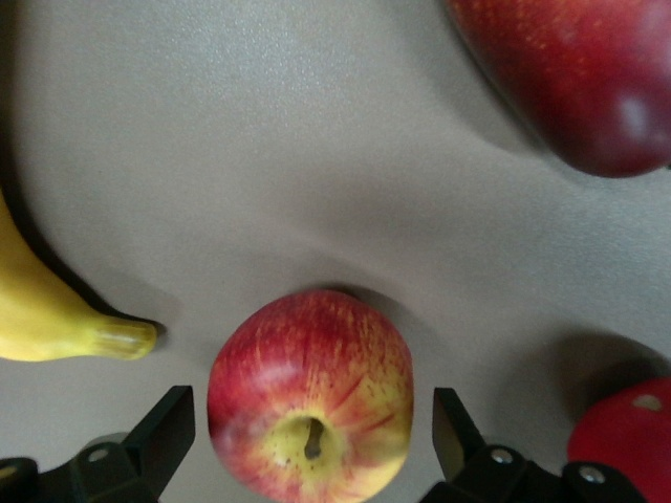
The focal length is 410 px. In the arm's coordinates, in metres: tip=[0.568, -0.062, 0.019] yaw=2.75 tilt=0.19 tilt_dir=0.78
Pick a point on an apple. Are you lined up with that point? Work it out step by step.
Apple: at (310, 410)
Going straight down, the gripper lands at: (313, 409)
Offset right in the picture ≈ 0.006 m
Offset up in the picture ≈ 0.026 m
Picture right, in the arm's axes = (cos(yaw), sin(yaw)) = (cos(2.75), sin(2.75)) = (-0.924, 0.382)
Picture up, in the arm's axes = (-sin(yaw), cos(yaw)) = (-0.382, -0.924)
Move = offset right · picture right + offset up · picture up = 0.006 · (-0.924, 0.382) + 0.026 · (-0.382, -0.924) = (-0.015, -0.022) m
Goal = tip + move = (0.568, -0.062) + (-0.015, -0.022) = (0.553, -0.084) m
Length of the move = √((-0.015)² + (-0.022)²) = 0.027 m
Lined up (within 0.02 m)? 0.027 ≥ 0.02, so no
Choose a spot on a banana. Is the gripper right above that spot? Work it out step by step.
Banana: at (47, 314)
Going straight down, the gripper lands at: (313, 409)
Offset right in the picture ≈ -0.108 m
Offset up in the picture ≈ 0.039 m
Picture right, in the arm's axes = (cos(yaw), sin(yaw)) = (cos(2.75), sin(2.75)) = (-0.924, 0.382)
Picture up, in the arm's axes = (-sin(yaw), cos(yaw)) = (-0.382, -0.924)
Move = offset right · picture right + offset up · picture up = -0.108 · (-0.924, 0.382) + 0.039 · (-0.382, -0.924) = (0.085, -0.077) m
Goal = tip + move = (0.568, -0.062) + (0.085, -0.077) = (0.653, -0.139) m
Length of the move = √(0.085² + (-0.077)²) = 0.115 m
Lined up (within 0.02 m)? 0.115 ≥ 0.02, so no
